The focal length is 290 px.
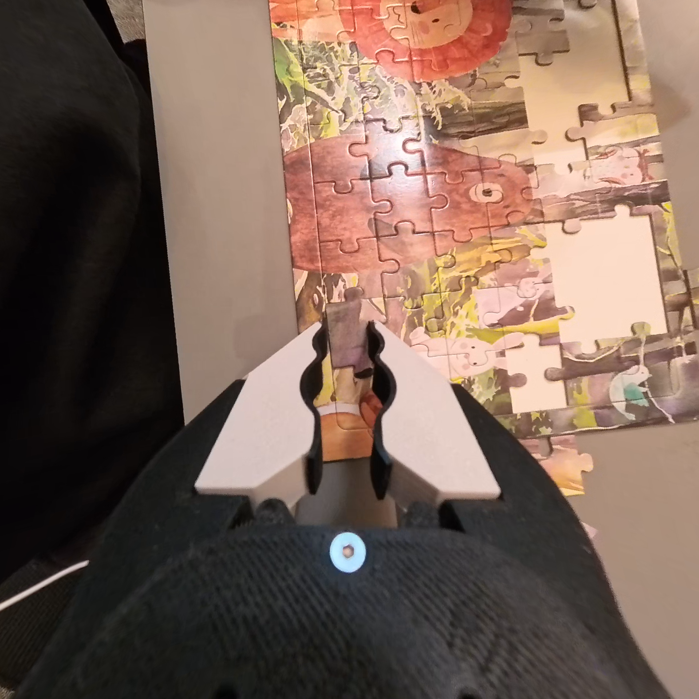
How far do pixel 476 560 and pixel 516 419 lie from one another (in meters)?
0.129

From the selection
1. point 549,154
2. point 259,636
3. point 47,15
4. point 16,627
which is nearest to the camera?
point 259,636

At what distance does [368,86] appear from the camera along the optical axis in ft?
0.552

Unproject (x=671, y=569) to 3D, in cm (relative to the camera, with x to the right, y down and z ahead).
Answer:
(17.0, 11.6, 15.4)

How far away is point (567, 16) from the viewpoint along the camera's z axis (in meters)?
0.175

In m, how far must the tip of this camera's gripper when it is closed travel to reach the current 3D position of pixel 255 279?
0.057

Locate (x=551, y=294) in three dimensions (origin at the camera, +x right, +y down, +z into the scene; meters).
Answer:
(0.112, -0.030, 0.163)

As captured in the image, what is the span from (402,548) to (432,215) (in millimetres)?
162

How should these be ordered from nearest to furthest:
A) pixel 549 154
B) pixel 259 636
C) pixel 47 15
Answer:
pixel 259 636 → pixel 47 15 → pixel 549 154

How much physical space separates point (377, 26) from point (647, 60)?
16.1cm

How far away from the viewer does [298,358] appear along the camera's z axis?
0.344ft

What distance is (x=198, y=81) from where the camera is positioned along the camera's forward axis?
166 millimetres

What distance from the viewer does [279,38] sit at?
0.168m

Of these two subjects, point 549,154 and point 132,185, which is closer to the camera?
point 132,185

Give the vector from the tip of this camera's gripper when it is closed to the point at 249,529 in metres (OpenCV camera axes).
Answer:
(-0.019, 0.048, -0.098)

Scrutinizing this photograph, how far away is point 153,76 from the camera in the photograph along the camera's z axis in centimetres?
16.5

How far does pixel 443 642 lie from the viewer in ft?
0.134

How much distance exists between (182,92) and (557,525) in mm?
249

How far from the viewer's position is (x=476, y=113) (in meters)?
0.169

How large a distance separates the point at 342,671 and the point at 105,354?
0.540ft

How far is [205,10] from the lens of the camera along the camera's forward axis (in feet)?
0.554

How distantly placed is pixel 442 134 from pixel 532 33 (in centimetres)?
8.4

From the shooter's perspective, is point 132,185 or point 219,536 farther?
point 132,185

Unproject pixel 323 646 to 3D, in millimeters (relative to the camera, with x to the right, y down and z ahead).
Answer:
(-4, 41, 40)

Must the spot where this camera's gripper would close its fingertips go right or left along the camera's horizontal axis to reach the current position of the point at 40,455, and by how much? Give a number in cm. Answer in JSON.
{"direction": "left", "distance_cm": 14.0}

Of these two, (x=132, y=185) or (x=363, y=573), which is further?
(x=132, y=185)

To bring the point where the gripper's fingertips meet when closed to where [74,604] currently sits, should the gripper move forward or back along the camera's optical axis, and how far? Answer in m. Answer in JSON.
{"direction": "back", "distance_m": 0.105}
